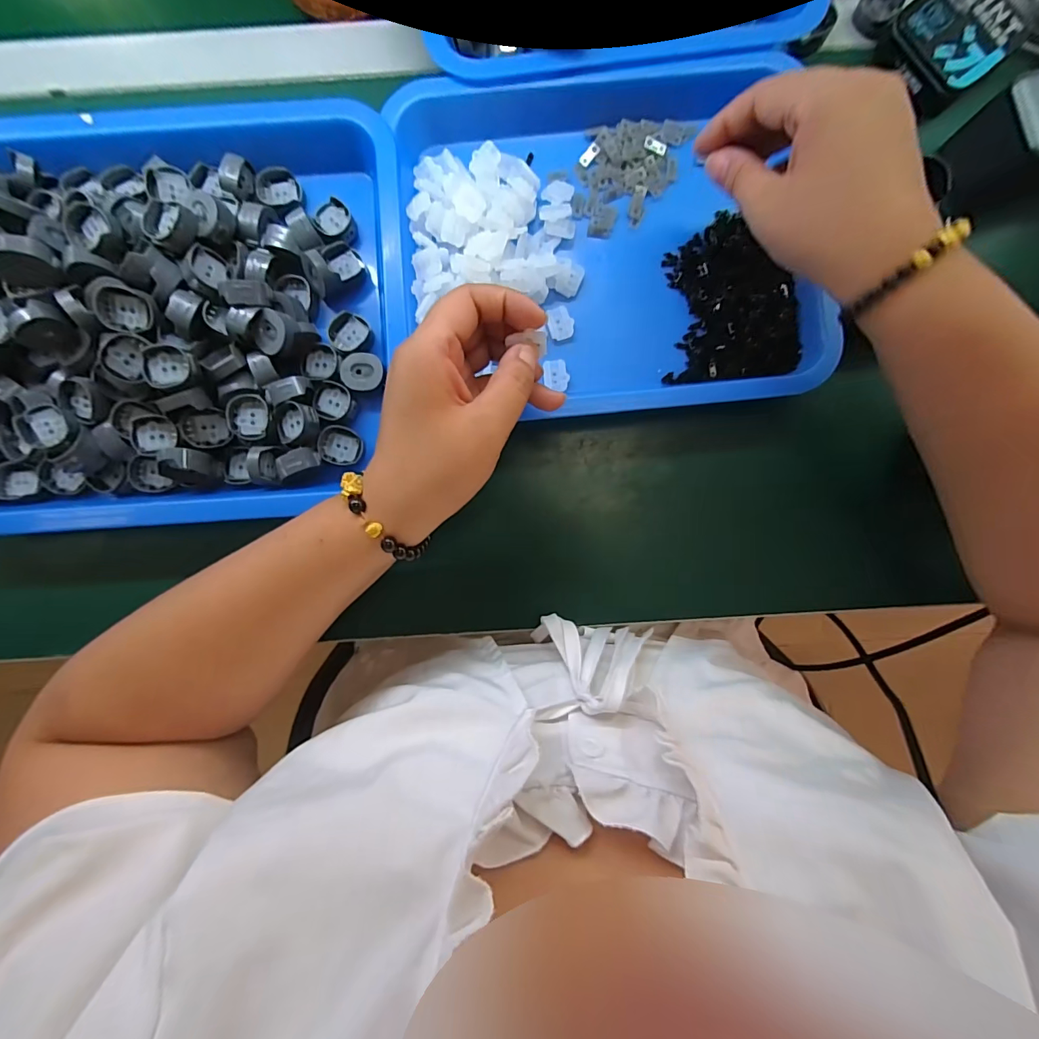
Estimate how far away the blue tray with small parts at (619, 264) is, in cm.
29.9
